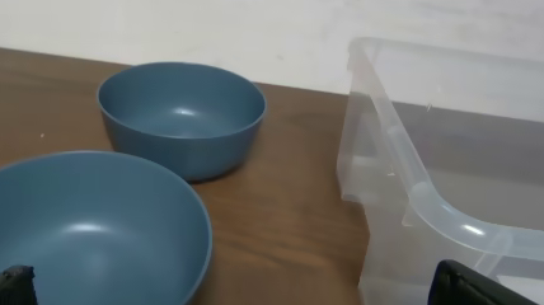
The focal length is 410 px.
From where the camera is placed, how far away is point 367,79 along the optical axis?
0.322 meters

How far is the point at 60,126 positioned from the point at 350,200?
315 mm

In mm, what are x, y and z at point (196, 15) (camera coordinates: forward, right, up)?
(556, -105, 189)

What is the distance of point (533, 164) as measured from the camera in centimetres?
47.0

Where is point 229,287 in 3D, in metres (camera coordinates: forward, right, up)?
(0.298, -0.031, -0.097)

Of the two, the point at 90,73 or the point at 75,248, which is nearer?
the point at 75,248

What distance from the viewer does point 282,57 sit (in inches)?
23.26

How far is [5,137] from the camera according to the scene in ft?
1.300

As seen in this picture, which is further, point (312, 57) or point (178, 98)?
point (312, 57)

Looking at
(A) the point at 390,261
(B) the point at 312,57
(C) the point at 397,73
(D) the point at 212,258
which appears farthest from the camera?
(B) the point at 312,57

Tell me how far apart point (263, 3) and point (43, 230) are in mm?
398

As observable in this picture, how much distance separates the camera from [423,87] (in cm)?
41.6

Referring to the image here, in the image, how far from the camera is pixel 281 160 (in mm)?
447

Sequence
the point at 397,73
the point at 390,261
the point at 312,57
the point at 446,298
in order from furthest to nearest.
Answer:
the point at 312,57
the point at 397,73
the point at 390,261
the point at 446,298

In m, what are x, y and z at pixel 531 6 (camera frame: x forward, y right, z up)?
(0.556, 0.329, 0.186)

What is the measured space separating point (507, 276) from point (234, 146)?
0.777 ft

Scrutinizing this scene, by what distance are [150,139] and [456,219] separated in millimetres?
239

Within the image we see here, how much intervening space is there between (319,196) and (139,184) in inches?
7.14

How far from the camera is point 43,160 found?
0.281 meters

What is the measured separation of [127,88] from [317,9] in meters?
0.276

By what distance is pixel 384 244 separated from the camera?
0.887 ft

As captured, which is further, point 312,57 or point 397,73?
point 312,57

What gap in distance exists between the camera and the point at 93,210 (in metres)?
0.303
